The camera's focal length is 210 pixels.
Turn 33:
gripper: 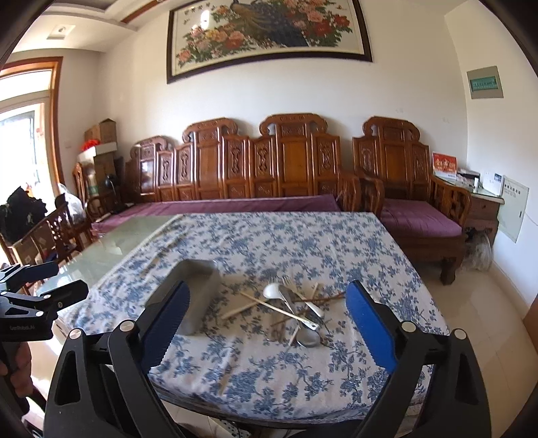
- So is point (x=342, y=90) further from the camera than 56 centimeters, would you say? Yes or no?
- yes
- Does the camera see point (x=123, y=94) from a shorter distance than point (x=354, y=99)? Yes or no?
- no
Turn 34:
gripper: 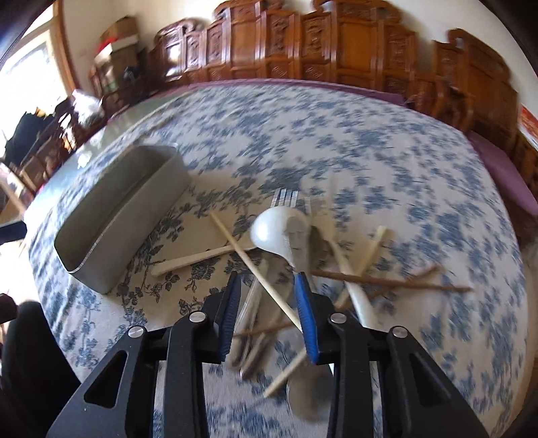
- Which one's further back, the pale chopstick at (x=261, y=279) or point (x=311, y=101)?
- point (x=311, y=101)
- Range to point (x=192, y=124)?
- 41 centimeters
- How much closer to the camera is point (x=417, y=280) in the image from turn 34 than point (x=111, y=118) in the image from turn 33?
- 151 centimeters
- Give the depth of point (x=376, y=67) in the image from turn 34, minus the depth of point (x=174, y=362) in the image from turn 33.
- 47 centimeters
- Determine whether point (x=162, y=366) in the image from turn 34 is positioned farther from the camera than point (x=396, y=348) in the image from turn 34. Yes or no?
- yes
